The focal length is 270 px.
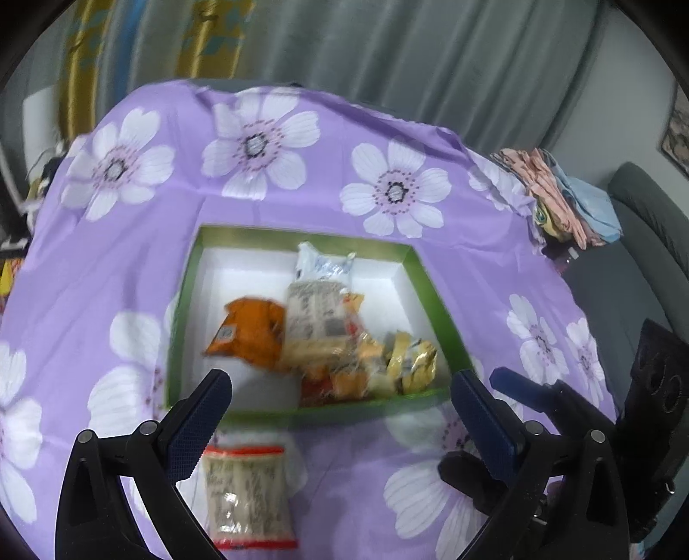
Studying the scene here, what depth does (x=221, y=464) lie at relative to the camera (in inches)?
6.61

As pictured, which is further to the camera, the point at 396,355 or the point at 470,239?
the point at 470,239

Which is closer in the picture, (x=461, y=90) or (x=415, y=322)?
(x=415, y=322)

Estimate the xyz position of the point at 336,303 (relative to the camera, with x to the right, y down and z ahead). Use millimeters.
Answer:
(-5, 9, 252)

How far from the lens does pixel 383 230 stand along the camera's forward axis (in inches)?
19.22

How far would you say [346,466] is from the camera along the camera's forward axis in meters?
0.206

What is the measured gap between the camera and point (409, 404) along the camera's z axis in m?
0.218

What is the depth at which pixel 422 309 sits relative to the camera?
323 mm

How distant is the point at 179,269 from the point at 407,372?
0.960 feet

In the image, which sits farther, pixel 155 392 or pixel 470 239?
pixel 470 239

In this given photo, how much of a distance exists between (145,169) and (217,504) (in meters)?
0.532

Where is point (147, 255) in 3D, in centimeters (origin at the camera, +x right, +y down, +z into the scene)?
(-25.6, -5.1, 27.7)

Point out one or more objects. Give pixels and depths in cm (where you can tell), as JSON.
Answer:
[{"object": "clear biscuit pack", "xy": [315, 319]}, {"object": "grey sofa", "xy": [645, 267]}, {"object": "purple flowered cloth", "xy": [128, 267], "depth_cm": 25.4}]

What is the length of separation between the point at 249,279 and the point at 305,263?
0.074 m

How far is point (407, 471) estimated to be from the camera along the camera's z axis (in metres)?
0.213

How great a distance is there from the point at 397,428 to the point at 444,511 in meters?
0.110

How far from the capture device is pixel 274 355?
0.700 ft

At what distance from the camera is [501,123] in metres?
0.872
